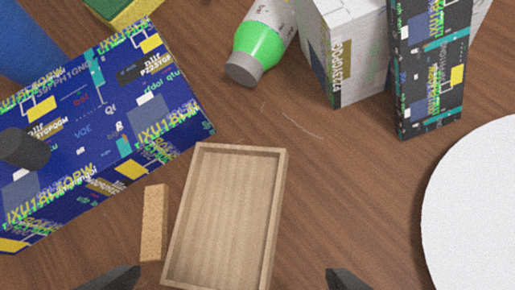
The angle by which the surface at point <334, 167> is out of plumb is 90°.
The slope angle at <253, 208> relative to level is 0°.
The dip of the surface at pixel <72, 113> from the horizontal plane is 0°.
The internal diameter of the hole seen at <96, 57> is 0.9 centimeters.
